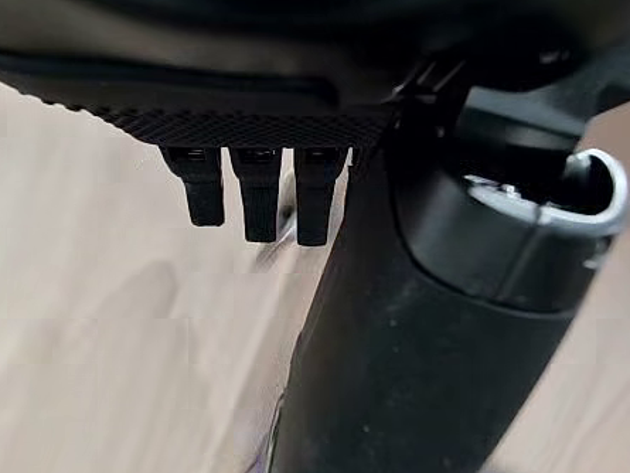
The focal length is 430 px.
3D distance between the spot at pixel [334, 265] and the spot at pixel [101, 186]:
130 mm
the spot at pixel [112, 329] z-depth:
205 mm
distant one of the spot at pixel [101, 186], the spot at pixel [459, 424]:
the spot at pixel [101, 186]
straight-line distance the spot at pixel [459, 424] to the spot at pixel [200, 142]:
70 mm
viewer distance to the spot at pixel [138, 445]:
256 mm
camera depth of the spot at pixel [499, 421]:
74 mm
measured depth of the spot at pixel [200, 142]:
86 mm
